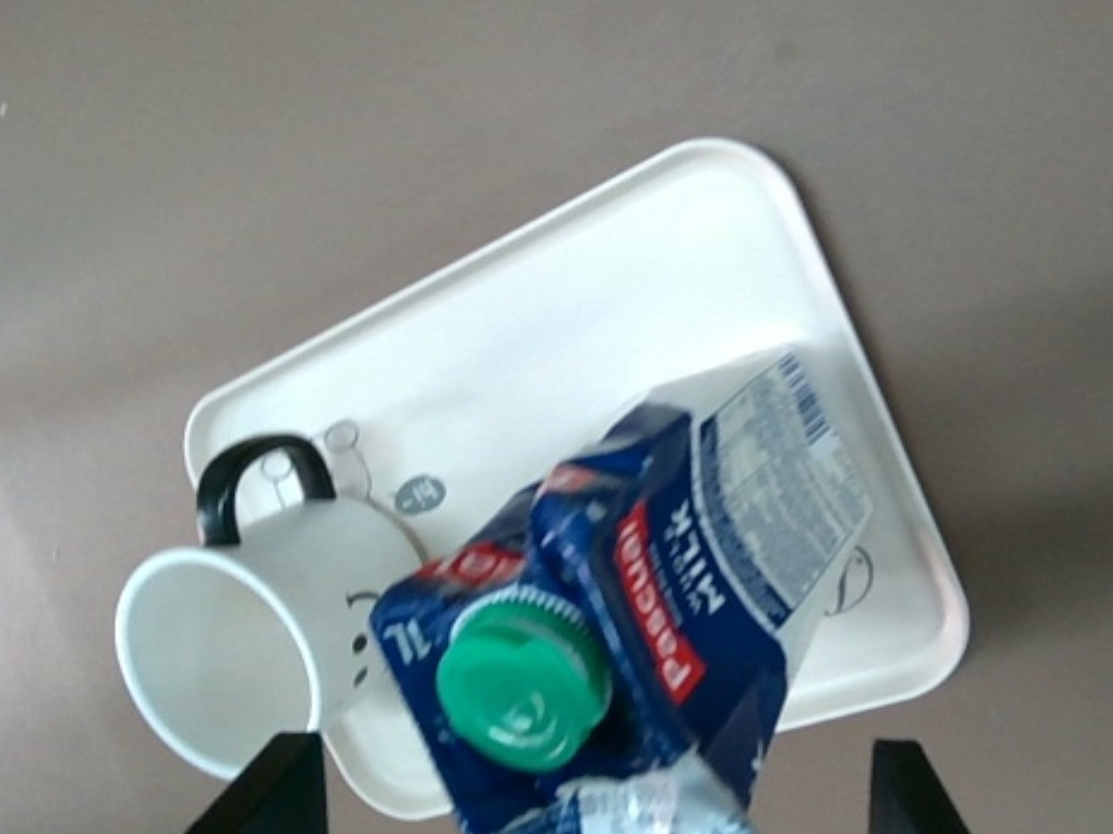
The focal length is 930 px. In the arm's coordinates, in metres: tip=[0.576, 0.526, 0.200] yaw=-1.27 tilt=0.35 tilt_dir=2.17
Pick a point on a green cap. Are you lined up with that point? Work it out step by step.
Green cap: at (521, 672)
Spot straight below the gripper: (621, 742)
Gap right in the image: about -0.017 m
Gap up in the image: about 0.014 m
Image right, in the arm's axes = (cos(yaw), sin(yaw)) = (cos(-1.27), sin(-1.27)) = (0.296, -0.955)
Image up, in the arm's axes = (-sin(yaw), cos(yaw)) = (0.955, 0.296)
Move = gap right * image right + gap up * image up = -0.017 * (0.296, -0.955) + 0.014 * (0.955, 0.296) = (0.008, 0.020) m
Target = tip + move = (0.576, 0.526) + (0.008, 0.020) = (0.584, 0.546) m
Length of the move = sqrt(0.008^2 + 0.020^2) = 0.022 m
Lined up (within 0.02 m)? 0.022 >= 0.02, so no
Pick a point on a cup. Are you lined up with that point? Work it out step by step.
Cup: at (243, 626)
Spot straight below the gripper: (621, 742)
Gap right in the image: about -0.237 m
Gap up in the image: about -0.076 m, ignoring height (the point only appears above the landing spot because of the viewpoint)
Image right, in the arm's axes = (cos(yaw), sin(yaw)) = (cos(-1.27), sin(-1.27)) = (0.296, -0.955)
Image up, in the arm's axes = (-sin(yaw), cos(yaw)) = (0.955, 0.296)
Move = gap right * image right + gap up * image up = -0.237 * (0.296, -0.955) + (-0.076) * (0.955, 0.296) = (-0.143, 0.204) m
Target = tip + move = (0.576, 0.526) + (-0.143, 0.204) = (0.433, 0.730) m
Length of the move = sqrt((-0.143)^2 + 0.204^2) = 0.249 m
Lined up (within 0.02 m)? 0.249 >= 0.02, so no
